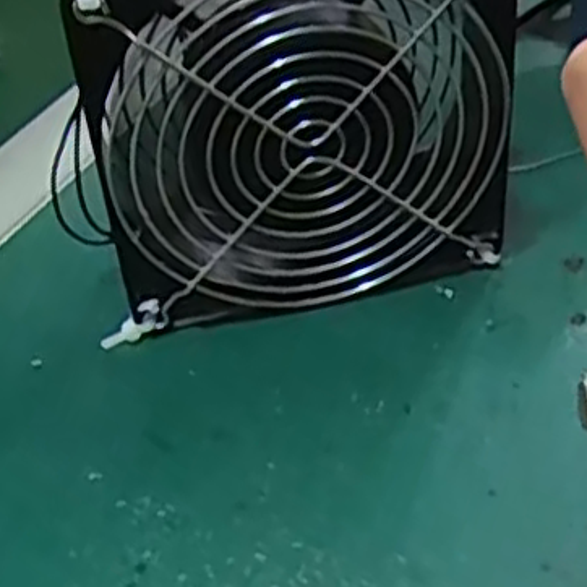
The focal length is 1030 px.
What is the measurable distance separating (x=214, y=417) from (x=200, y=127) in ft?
0.277

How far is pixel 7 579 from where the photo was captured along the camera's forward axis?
0.265 metres

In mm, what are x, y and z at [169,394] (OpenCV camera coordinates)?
(-37, 30, 308)

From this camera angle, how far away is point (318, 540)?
0.875 ft

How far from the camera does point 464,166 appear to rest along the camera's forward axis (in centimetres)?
30.6

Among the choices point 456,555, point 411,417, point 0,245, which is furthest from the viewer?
point 0,245

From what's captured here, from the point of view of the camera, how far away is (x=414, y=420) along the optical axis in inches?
11.51

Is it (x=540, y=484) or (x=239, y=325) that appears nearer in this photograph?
(x=540, y=484)

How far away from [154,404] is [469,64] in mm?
134

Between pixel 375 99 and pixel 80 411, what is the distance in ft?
0.411

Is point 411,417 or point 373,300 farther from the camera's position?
point 373,300

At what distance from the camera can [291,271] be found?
0.318 m

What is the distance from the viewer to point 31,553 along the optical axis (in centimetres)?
27.1

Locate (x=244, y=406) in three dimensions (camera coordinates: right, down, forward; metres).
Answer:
(-0.014, 0.033, 0.302)

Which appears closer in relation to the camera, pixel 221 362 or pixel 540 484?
pixel 540 484

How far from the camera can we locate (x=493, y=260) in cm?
33.2

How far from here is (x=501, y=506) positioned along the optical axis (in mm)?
270

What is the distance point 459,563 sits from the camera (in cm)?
26.0

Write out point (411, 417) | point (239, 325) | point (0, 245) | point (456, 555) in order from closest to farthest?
1. point (456, 555)
2. point (411, 417)
3. point (239, 325)
4. point (0, 245)

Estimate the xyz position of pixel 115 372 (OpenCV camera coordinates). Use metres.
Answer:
(-0.054, 0.024, 0.315)

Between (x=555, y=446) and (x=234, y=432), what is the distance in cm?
8.8

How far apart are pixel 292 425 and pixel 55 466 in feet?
0.222

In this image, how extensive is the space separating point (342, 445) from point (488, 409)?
4.2cm
